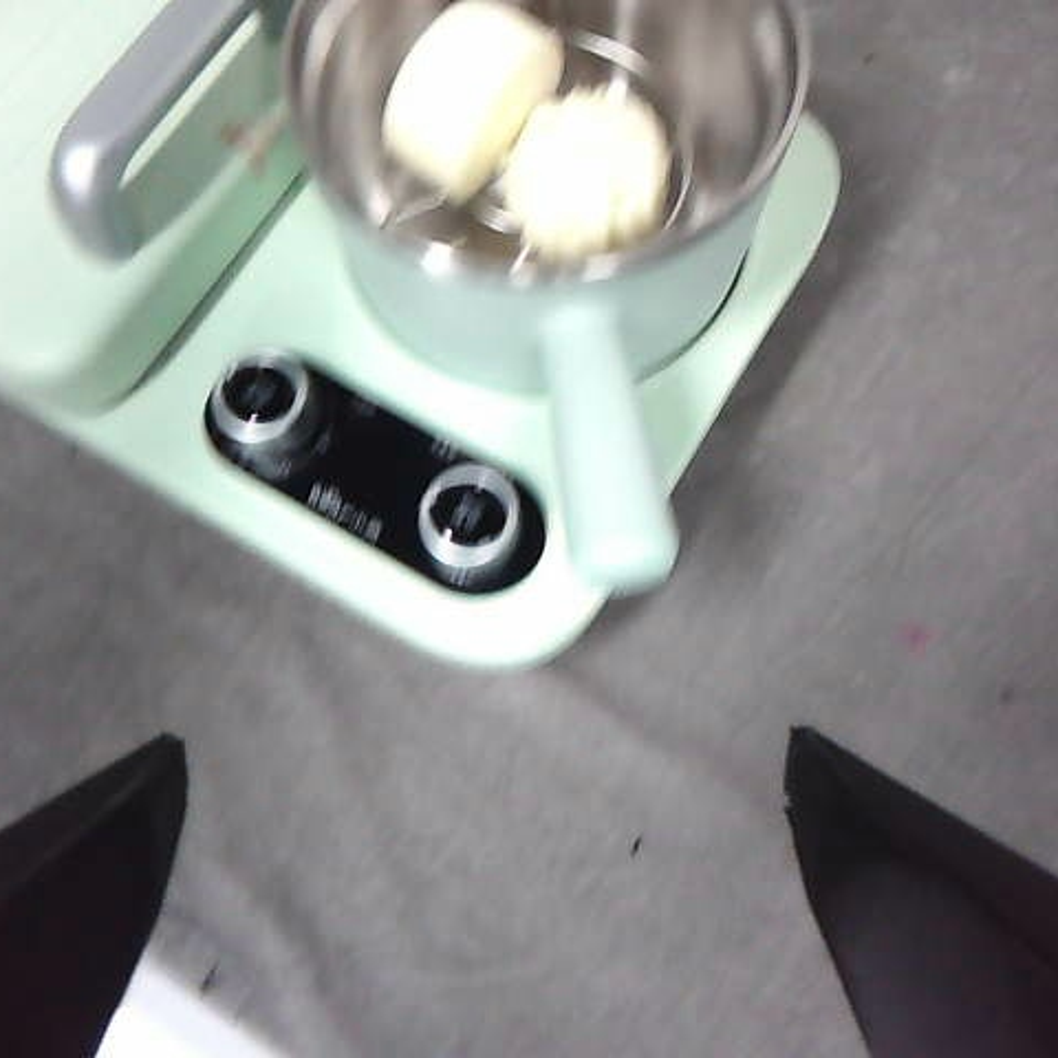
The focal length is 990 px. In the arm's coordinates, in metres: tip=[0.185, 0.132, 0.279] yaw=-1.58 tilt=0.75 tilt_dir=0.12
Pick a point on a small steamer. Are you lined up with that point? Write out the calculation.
Small steamer: pixel (512, 309)
Where the gripper would land if it went straight down: (557, 863)
Error right in the image ≈ -0.007 m
Error up in the image ≈ 0.149 m
Image right, in the arm's axes = (cos(yaw), sin(yaw)) = (cos(-1.58), sin(-1.58)) = (-0.009, -1.000)
Image up, in the arm's axes = (-sin(yaw), cos(yaw)) = (1.000, -0.009)
Move = error right × image right + error up × image up = -0.007 × (-0.009, -1.000) + 0.149 × (1.000, -0.009) = (0.149, 0.006) m
Goal = tip + move = (0.185, 0.132) + (0.149, 0.006) = (0.334, 0.138) m
Distance to move = √(0.149² + 0.006²) = 0.149 m
Lined up (within 0.02 m)? 0.149 ≥ 0.02, so no
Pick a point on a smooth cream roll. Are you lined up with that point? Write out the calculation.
Smooth cream roll: pixel (468, 93)
Where the gripper would land if it went straight down: (557, 863)
Error right in the image ≈ -0.020 m
Error up in the image ≈ 0.221 m
Image right, in the arm's axes = (cos(yaw), sin(yaw)) = (cos(-1.58), sin(-1.58)) = (-0.009, -1.000)
Image up, in the arm's axes = (-sin(yaw), cos(yaw)) = (1.000, -0.009)
Move = error right × image right + error up × image up = -0.020 × (-0.009, -1.000) + 0.221 × (1.000, -0.009) = (0.221, 0.018) m
Goal = tip + move = (0.185, 0.132) + (0.221, 0.018) = (0.406, 0.150) m
Distance to move = √(0.221² + 0.018²) = 0.222 m
Lined up (within 0.02 m)? 0.222 ≥ 0.02, so no
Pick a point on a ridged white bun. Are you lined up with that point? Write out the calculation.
Ridged white bun: pixel (589, 175)
Where the gripper would land if it went straight down: (557, 863)
Error right in the image ≈ 0.016 m
Error up in the image ≈ 0.197 m
Image right, in the arm's axes = (cos(yaw), sin(yaw)) = (cos(-1.58), sin(-1.58)) = (-0.009, -1.000)
Image up, in the arm's axes = (-sin(yaw), cos(yaw)) = (1.000, -0.009)
Move = error right × image right + error up × image up = 0.016 × (-0.009, -1.000) + 0.197 × (1.000, -0.009) = (0.197, -0.018) m
Goal = tip + move = (0.185, 0.132) + (0.197, -0.018) = (0.382, 0.114) m
Distance to move = √(0.197² + (-0.018)²) = 0.198 m
Lined up (within 0.02 m)? 0.198 ≥ 0.02, so no
